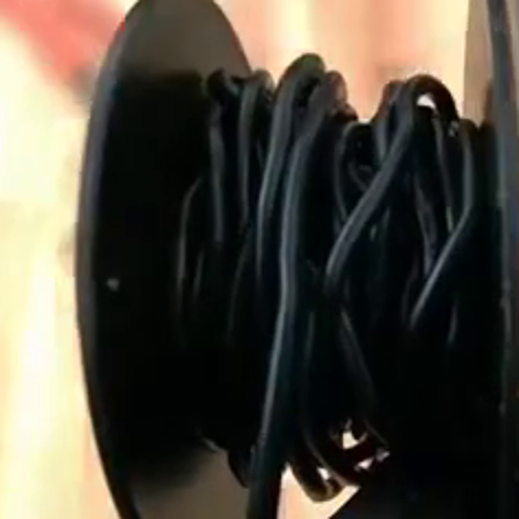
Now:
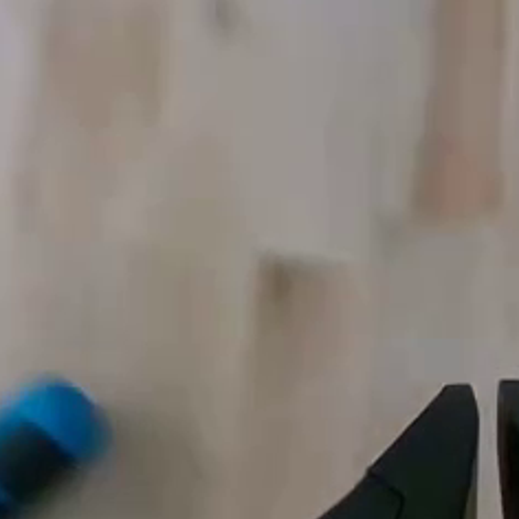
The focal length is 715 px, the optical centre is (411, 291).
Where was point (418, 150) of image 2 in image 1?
hidden
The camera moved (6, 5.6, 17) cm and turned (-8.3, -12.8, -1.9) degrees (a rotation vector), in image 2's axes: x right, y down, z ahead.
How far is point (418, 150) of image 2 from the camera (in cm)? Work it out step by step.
In image 1: hidden, so can't triangulate
Depth by eye ~ 27.9 cm
